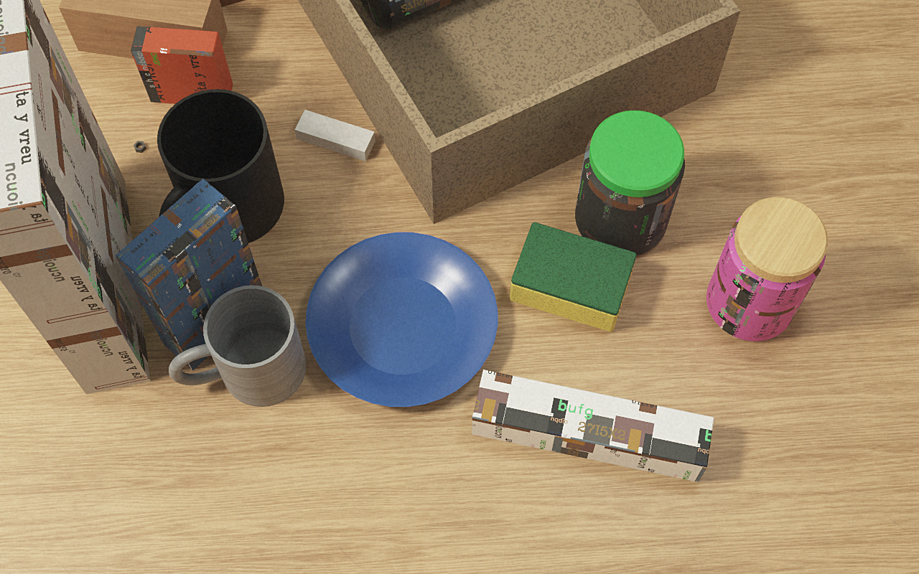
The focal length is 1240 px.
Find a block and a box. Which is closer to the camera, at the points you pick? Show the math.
Block: at (335, 135), depth ~ 113.2 cm
Box: at (189, 265), depth ~ 92.8 cm
Comparison: 92.8 < 113.2
Closer to the camera: box
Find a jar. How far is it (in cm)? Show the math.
Position in the image: (630, 181)
Edges: (609, 244), (650, 113)
Span in the image = sqrt((650 - 609)**2 + (244 - 113)**2) = 137 px
Real span ~ 11.8 cm
Distance = focal length * real span / span in the image = 1240 * 11.8 / 137 = 106.8 cm
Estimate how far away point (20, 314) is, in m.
1.071
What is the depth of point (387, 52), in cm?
118.9
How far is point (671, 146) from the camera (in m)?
1.006
